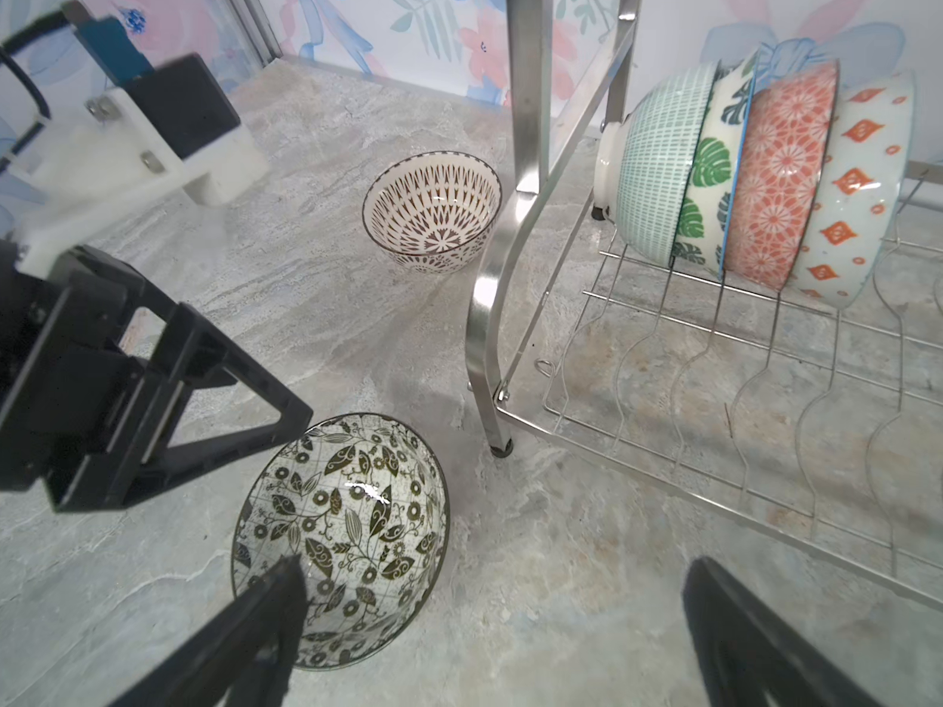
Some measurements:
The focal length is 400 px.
Which way does the dish rack located at (887, 432) travel if it's shoved inward, toward the photo's middle, right or left?
left
If x were measured leftward from the right edge, which of the flowered bowl located at (871, 131) and the image centre would have the higher x, the object or the centre?
the centre
